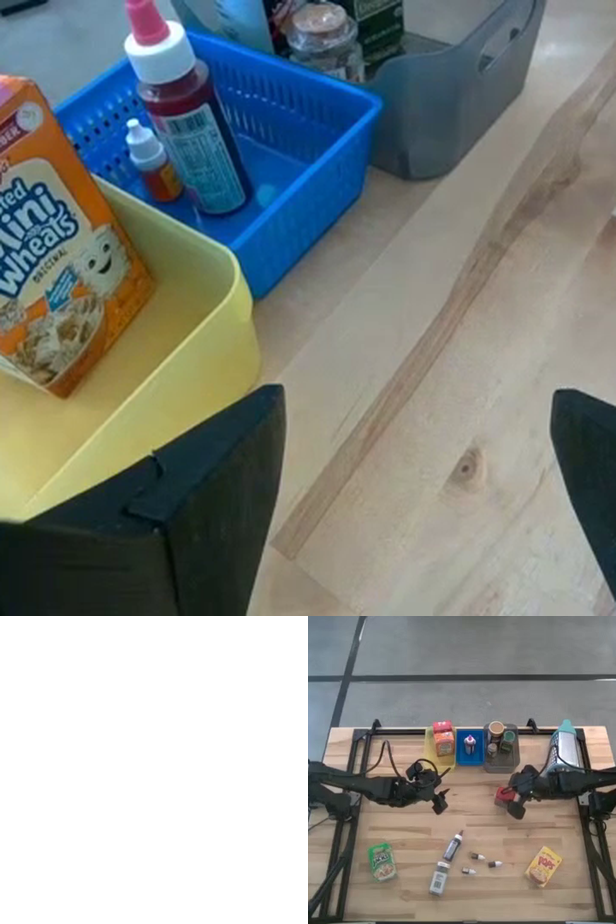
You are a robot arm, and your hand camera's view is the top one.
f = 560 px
> up or down in the picture so the gripper points at the blue basket @ x=305, y=129
up
> What move do the gripper fingers need, in their own frame, to reach the orange cereal box @ x=6, y=240? Measure in millimetres. Roughly is fine.
left 142 millimeters / up 12 millimeters / forward 99 millimeters
> Give me the side offset to the blue basket @ x=305, y=129, measured from the fingertips. Measure in millimetres. Roughly is fine.
left 46 millimeters
